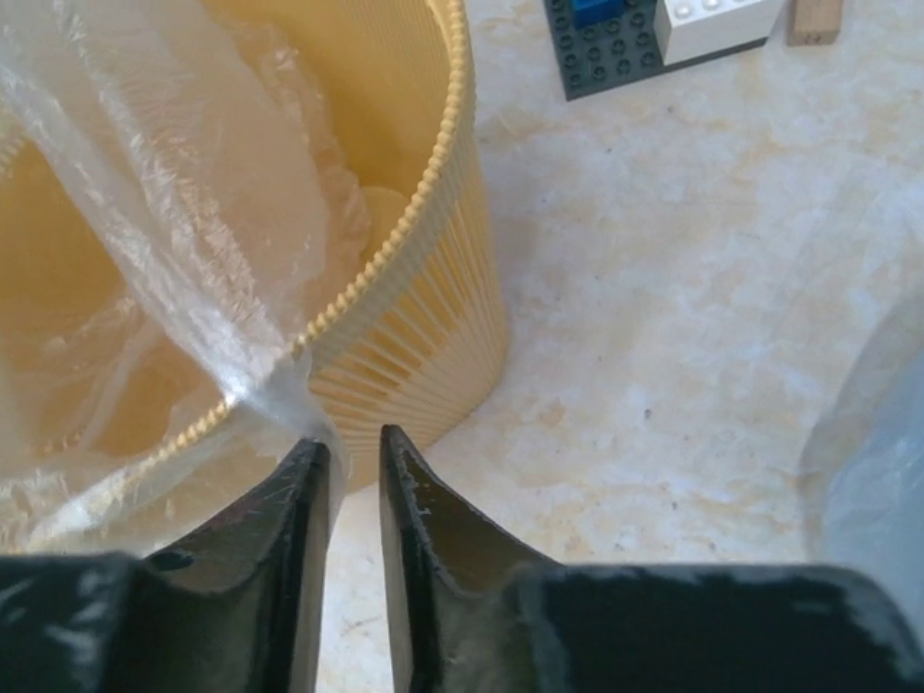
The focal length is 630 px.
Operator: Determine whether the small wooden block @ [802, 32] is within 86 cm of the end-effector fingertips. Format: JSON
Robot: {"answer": true}
